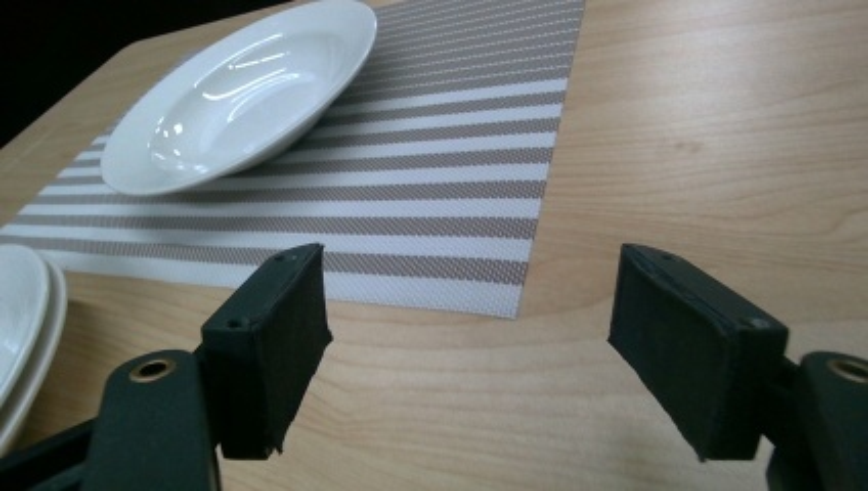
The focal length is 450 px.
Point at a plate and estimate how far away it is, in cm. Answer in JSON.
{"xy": [240, 101], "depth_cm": 35.7}
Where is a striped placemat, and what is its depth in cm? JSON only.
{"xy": [408, 185], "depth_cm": 23.3}
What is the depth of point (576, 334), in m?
0.154
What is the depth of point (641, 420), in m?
0.131
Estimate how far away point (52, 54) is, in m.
1.079
